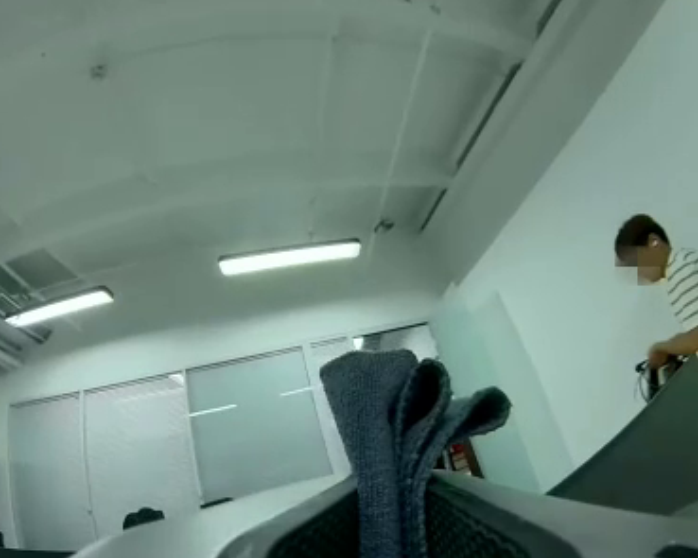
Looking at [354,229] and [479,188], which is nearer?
[479,188]

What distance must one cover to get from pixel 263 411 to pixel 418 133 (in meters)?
2.91

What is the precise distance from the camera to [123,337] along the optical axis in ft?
8.42

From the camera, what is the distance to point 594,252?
1394 mm

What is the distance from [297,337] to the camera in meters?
2.78

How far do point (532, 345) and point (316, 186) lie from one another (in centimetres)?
229.4

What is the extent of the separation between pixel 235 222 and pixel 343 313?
143.7 cm

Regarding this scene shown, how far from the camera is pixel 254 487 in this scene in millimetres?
1951

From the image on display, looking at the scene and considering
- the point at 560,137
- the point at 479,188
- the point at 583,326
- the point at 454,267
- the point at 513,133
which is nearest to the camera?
the point at 583,326

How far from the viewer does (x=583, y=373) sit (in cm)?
147.0

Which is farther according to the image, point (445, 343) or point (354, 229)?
point (354, 229)

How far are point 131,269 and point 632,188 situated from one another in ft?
14.50

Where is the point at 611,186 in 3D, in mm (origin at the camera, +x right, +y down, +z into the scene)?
(1469, -610, 1245)

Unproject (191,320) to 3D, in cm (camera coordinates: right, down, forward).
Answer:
(-161.4, 37.9, 276.4)

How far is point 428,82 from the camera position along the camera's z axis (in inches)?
83.51

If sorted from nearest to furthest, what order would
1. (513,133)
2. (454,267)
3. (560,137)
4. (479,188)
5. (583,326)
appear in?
(583,326)
(560,137)
(513,133)
(479,188)
(454,267)

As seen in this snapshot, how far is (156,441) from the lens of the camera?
2.07 metres

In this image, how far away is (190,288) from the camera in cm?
295.6

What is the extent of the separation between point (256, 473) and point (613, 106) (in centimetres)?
359.8

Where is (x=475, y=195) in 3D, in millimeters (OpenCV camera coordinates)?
(1262, -886, 2745)

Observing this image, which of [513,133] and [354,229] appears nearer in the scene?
[513,133]

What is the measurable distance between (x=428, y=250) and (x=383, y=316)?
121.1cm

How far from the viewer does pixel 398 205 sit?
333.8cm
